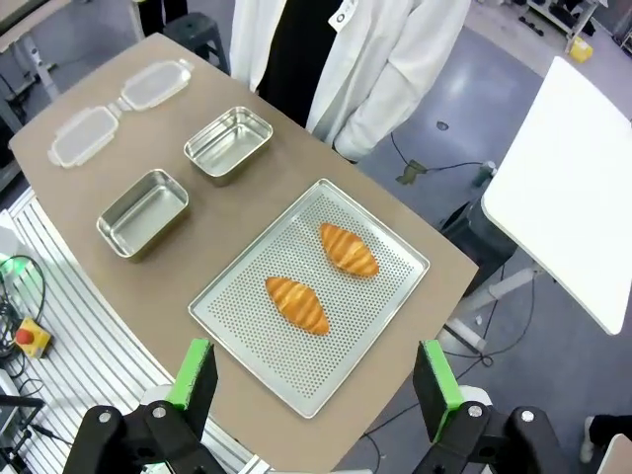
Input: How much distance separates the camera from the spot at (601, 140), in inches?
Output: About 41 in
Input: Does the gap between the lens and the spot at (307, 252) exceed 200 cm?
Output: No
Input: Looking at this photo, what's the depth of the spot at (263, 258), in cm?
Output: About 71 cm
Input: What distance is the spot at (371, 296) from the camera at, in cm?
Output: About 70 cm
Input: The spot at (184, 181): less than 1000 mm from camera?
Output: Yes
